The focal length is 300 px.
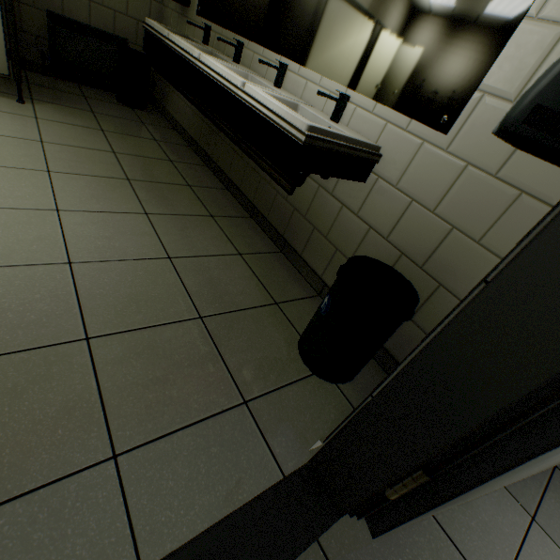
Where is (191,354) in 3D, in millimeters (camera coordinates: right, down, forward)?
(-405, 341, 1365)

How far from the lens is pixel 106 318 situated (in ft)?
4.43

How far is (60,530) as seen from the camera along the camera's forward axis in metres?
0.80

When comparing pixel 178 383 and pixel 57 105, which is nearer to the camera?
pixel 178 383

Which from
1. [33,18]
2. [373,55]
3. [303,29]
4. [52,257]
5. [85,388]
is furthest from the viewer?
[33,18]

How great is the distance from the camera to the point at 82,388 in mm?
1089

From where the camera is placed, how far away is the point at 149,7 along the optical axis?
3.62 meters

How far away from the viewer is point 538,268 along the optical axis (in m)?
0.57

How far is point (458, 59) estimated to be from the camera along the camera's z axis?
4.37 feet

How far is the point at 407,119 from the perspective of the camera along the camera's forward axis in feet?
5.03

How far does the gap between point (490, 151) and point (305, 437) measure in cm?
143

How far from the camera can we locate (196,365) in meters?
1.34

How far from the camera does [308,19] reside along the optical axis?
1.96m

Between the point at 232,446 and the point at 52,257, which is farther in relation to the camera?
the point at 52,257

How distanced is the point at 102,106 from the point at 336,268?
338cm

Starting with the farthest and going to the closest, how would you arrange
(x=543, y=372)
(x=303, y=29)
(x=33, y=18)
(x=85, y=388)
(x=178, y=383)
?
1. (x=33, y=18)
2. (x=303, y=29)
3. (x=178, y=383)
4. (x=85, y=388)
5. (x=543, y=372)

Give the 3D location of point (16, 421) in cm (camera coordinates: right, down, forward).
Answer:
(-83, 45, 95)

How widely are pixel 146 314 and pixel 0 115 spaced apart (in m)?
2.39

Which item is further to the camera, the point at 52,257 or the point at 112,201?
the point at 112,201

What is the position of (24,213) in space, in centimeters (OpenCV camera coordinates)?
(-142, -37, 166)

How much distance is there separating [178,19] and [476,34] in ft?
11.5

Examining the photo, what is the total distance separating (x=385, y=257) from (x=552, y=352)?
1163mm

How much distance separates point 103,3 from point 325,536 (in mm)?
5121
